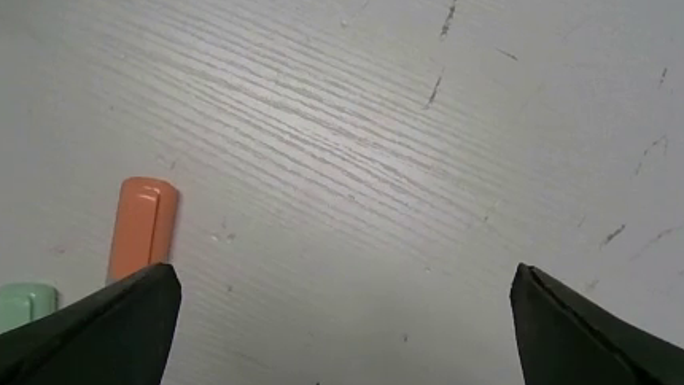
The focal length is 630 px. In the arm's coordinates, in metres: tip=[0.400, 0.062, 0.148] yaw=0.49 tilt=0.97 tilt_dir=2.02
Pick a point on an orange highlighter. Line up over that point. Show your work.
Orange highlighter: at (150, 201)
Spot straight below the gripper: (342, 272)
Gap right in the image ~ -0.082 m
Gap up in the image ~ 0.030 m
Image right, in the arm's axes = (cos(yaw), sin(yaw)) = (cos(0.49), sin(0.49)) = (0.882, 0.471)
Image up, in the arm's axes = (-sin(yaw), cos(yaw)) = (-0.471, 0.882)
Move = gap right * image right + gap up * image up = -0.082 * (0.882, 0.471) + 0.030 * (-0.471, 0.882) = (-0.086, -0.012) m
New position = tip + move = (0.400, 0.062) + (-0.086, -0.012) = (0.314, 0.050) m
Length of the move = sqrt((-0.086)**2 + (-0.012)**2) = 0.087 m
Lined up before the move (within 0.02 m)? 0.087 >= 0.02, so no
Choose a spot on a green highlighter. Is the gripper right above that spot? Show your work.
Green highlighter: at (23, 301)
Spot straight below the gripper: (342, 272)
Gap right in the image ~ -0.139 m
Gap up in the image ~ -0.013 m
Image right, in the arm's axes = (cos(yaw), sin(yaw)) = (cos(0.49), sin(0.49)) = (0.882, 0.471)
Image up, in the arm's axes = (-sin(yaw), cos(yaw)) = (-0.471, 0.882)
Move = gap right * image right + gap up * image up = -0.139 * (0.882, 0.471) + (-0.013) * (-0.471, 0.882) = (-0.116, -0.077) m
New position = tip + move = (0.400, 0.062) + (-0.116, -0.077) = (0.284, -0.015) m
Length of the move = sqrt((-0.116)**2 + (-0.077)**2) = 0.139 m
Lined up (within 0.02 m)? 0.139 >= 0.02, so no
